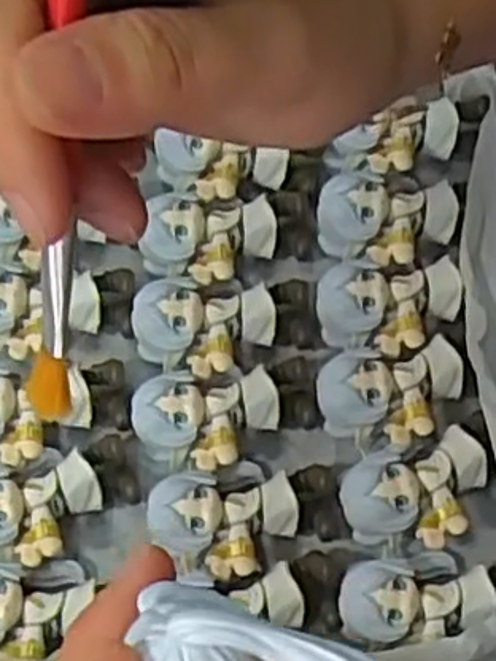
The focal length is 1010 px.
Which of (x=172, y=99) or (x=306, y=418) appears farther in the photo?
(x=306, y=418)

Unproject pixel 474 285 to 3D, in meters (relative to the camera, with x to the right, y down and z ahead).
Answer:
(0.078, -0.015, 0.354)

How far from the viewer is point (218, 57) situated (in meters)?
0.172

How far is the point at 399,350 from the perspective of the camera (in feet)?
1.187

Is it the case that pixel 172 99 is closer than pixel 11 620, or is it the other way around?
pixel 172 99

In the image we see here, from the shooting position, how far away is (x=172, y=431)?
0.343m

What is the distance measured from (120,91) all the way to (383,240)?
222 millimetres

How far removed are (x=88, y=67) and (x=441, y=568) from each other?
0.235 meters

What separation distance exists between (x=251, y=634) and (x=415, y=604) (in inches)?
6.95

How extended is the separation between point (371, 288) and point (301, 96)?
7.05 inches

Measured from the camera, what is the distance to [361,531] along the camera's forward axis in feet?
1.118

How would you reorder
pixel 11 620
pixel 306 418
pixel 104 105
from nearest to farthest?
pixel 104 105, pixel 11 620, pixel 306 418

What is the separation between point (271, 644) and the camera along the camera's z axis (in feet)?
0.512

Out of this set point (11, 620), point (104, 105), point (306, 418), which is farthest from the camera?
point (306, 418)

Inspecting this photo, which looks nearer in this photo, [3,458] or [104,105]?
[104,105]

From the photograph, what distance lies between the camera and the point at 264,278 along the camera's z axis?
1.298 ft

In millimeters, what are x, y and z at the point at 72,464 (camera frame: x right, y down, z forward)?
(-60, 46, 343)

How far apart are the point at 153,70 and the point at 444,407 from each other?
22.7 centimetres

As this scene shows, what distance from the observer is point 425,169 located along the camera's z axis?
0.397m

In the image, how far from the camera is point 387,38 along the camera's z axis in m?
0.202

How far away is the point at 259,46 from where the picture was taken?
17.7 centimetres

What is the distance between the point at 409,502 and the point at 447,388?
0.047m

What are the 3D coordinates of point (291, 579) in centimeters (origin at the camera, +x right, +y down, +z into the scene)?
(1.4, 8.2, 32.6)
